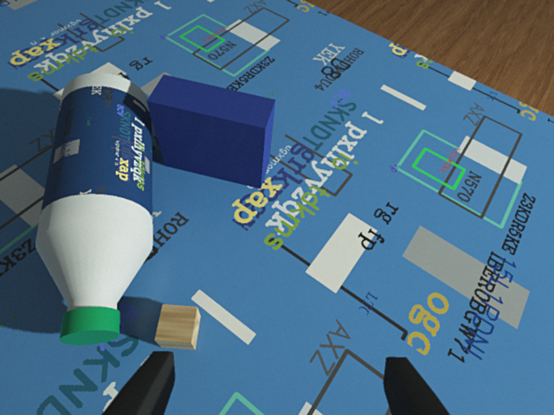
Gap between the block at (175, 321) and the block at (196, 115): 11.5 centimetres
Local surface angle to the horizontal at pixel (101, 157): 16°
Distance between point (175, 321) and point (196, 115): 13.8 centimetres
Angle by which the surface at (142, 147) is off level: 66°
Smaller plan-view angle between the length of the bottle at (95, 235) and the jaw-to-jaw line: 78°
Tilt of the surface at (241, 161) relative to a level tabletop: 90°
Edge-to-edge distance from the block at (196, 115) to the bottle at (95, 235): 0.5 centimetres
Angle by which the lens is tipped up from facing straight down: 33°
